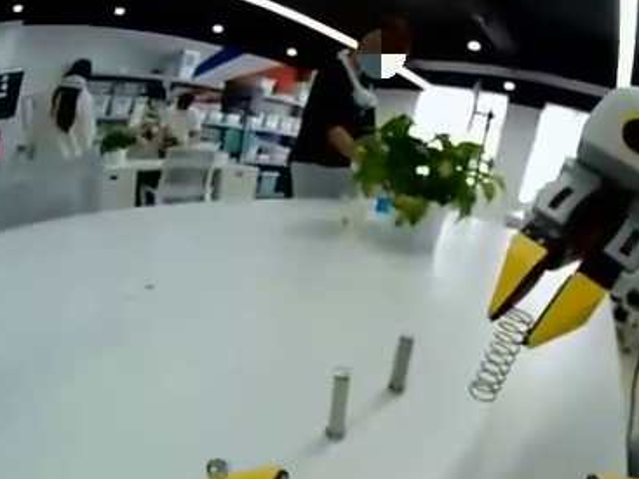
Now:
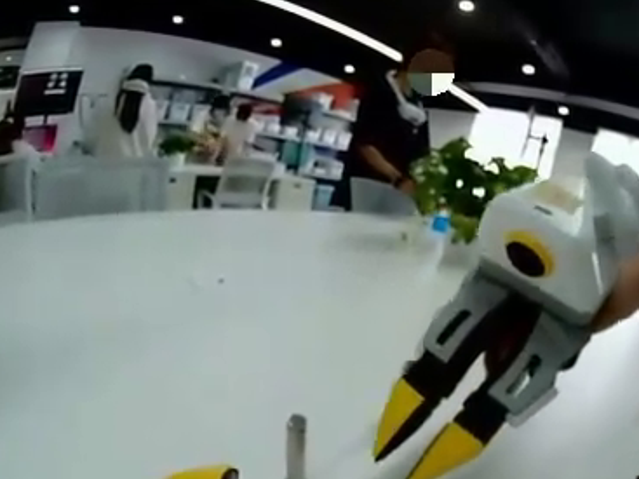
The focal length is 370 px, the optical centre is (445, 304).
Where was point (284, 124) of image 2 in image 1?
[226, 112]
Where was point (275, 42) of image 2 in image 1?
[217, 29]
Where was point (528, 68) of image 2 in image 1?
[474, 45]
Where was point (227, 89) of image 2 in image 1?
[168, 79]
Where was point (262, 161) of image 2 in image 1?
[204, 151]
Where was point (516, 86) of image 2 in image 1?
[461, 63]
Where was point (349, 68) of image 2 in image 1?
[291, 51]
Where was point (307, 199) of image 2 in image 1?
[250, 187]
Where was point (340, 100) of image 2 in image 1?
[282, 84]
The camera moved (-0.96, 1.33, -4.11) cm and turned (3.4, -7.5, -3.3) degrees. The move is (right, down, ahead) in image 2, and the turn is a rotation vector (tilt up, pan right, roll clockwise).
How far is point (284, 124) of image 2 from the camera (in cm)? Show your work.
In image 1: (226, 112)
Lens distortion: too large to triangulate
Depth ~ 361.7 cm
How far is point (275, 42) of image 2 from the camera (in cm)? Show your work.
In image 1: (217, 29)
Lens distortion: too large to triangulate
Depth ~ 375.6 cm
